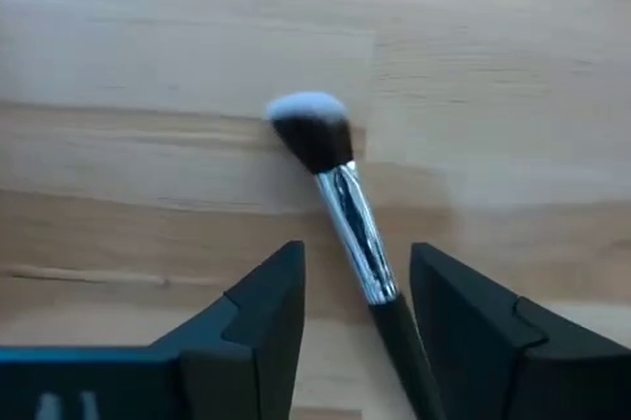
**Give an estimate of the overall length of the silver ferrule near (339, 182).**
Estimated 4.6 centimetres.

**What's the minimum gripper opening that fits around the silver ferrule near (339, 182)?**
Around 1.2 centimetres across.

**Please give distance of the silver ferrule near (339, 182) from the makeup brush near (307, 115).**
That's roughly 2.3 centimetres.

